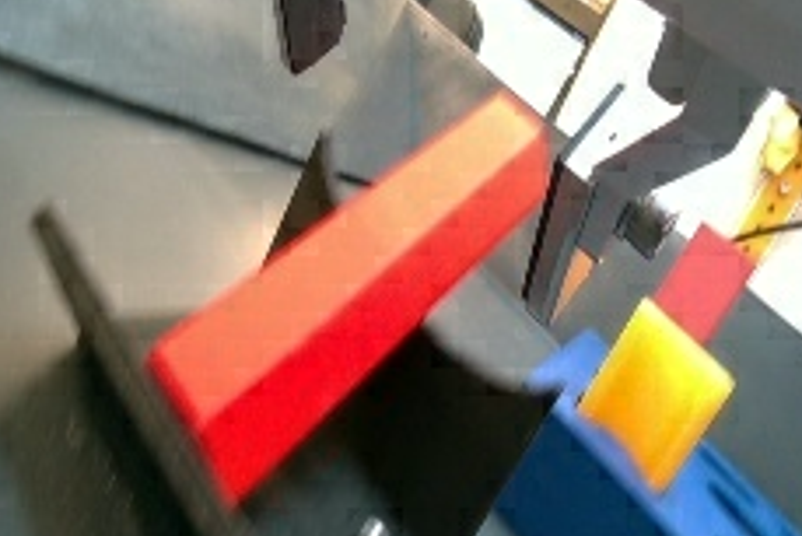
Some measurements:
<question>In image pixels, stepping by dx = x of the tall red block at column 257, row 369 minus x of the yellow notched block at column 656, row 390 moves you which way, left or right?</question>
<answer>Left.</answer>
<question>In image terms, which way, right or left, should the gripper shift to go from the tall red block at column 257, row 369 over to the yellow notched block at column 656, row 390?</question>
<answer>Right.</answer>
